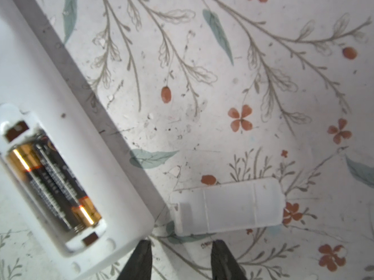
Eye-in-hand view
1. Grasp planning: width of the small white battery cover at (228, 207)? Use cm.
Approx. 2.6cm
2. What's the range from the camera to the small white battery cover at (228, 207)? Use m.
Approx. 0.108m
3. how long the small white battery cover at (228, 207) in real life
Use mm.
Approx. 65mm
